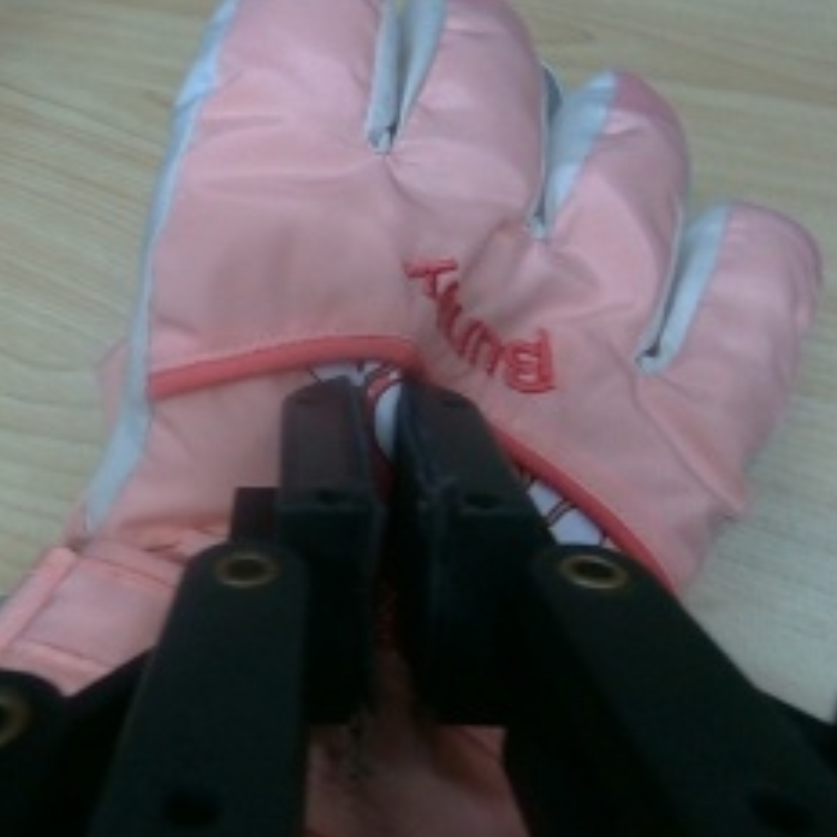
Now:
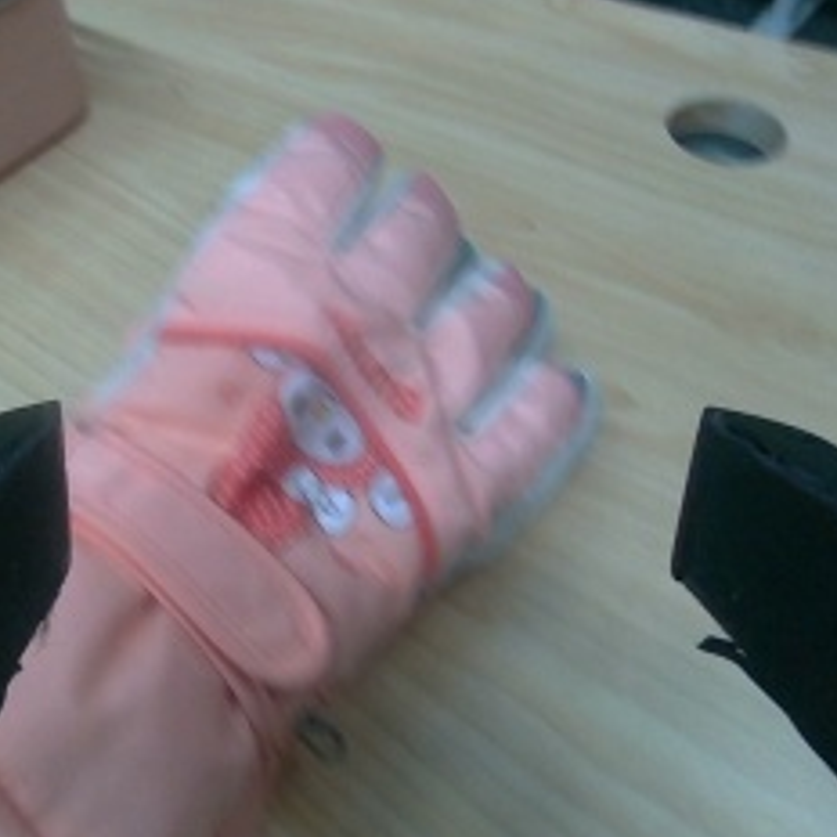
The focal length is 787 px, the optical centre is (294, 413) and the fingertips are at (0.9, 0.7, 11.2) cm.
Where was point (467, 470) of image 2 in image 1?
[679, 417]
